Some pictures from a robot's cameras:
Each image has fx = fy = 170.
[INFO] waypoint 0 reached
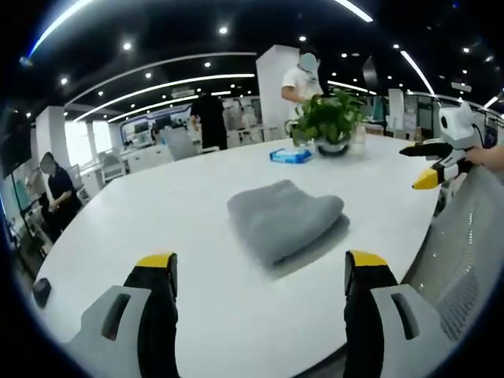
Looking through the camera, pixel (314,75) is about 1527 millimetres away.
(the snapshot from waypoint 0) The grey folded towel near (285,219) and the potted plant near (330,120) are 540 millimetres apart.
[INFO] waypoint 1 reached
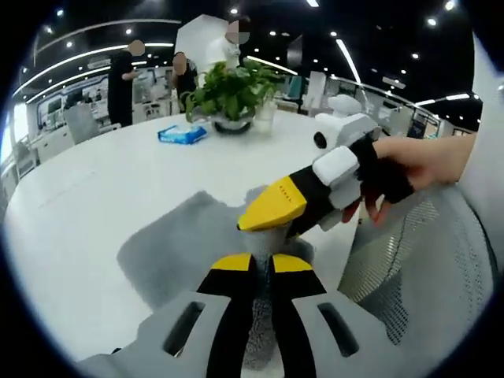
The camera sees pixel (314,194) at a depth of 114 millimetres.
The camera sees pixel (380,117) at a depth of 4137 millimetres.
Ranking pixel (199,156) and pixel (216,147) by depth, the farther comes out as pixel (216,147).
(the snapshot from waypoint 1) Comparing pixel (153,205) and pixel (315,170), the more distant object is pixel (153,205).
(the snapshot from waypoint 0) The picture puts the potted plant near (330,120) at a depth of 617 millimetres.
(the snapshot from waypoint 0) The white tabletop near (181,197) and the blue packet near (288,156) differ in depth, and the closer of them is the white tabletop.
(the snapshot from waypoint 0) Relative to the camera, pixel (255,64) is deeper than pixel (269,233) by 3661 millimetres.
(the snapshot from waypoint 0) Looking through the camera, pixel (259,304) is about 160 millimetres away.
